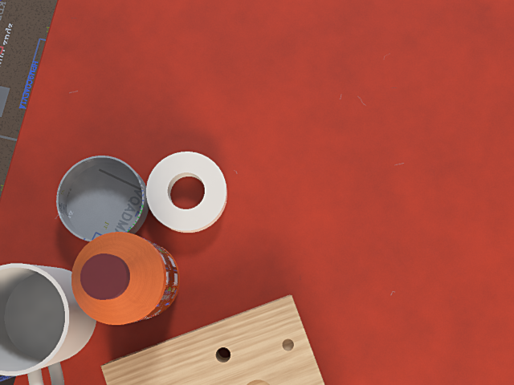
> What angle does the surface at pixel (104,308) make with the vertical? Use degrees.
35
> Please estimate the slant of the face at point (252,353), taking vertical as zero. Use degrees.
90
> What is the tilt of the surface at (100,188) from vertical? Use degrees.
90
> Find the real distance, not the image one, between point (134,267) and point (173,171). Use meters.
0.135
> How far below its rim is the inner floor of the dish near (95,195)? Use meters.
0.024
